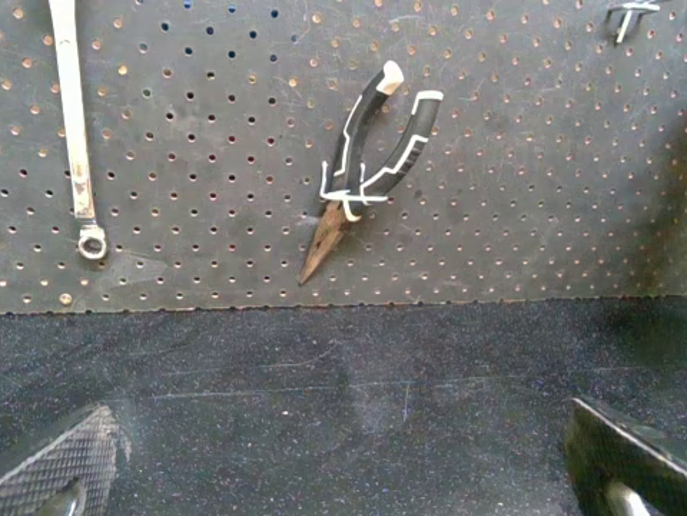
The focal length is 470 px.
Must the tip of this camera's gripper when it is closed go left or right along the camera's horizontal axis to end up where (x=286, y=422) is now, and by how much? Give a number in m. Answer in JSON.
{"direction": "left", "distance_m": 0.031}

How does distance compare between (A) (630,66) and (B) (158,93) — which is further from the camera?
(A) (630,66)

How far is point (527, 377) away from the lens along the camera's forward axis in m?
0.334

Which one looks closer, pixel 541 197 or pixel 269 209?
pixel 269 209

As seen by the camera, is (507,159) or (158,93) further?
(507,159)

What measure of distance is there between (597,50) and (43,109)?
373mm

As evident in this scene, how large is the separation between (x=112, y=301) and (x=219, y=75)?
178mm

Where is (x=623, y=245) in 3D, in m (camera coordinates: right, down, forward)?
(0.248, -0.011, 0.418)

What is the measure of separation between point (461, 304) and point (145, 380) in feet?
0.840

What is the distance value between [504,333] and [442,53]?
0.216m

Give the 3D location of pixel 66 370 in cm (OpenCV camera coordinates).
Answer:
(-17.3, 7.0, 28.3)

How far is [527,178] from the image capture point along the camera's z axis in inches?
14.46

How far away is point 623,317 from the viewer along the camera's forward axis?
416mm

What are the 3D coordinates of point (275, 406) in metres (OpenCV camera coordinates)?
(-0.042, 0.090, 0.282)

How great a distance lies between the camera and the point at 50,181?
28.9cm

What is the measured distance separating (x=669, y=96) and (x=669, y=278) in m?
0.176

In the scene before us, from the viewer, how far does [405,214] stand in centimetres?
35.7

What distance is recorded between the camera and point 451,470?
26.0 centimetres

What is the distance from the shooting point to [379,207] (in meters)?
0.349

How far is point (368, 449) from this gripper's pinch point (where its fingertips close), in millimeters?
184

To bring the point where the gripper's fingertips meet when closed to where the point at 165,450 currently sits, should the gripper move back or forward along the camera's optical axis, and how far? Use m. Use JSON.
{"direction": "forward", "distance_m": 0.150}

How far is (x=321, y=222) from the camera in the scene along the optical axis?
0.337 m

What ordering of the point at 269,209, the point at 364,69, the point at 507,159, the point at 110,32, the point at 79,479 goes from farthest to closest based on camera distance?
the point at 507,159 → the point at 269,209 → the point at 364,69 → the point at 110,32 → the point at 79,479

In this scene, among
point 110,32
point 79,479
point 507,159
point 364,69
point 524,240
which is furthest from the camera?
point 524,240

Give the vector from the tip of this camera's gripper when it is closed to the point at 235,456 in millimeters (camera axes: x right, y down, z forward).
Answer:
(-56, 72, 153)

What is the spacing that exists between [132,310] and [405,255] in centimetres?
21.2

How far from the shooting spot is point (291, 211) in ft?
1.098
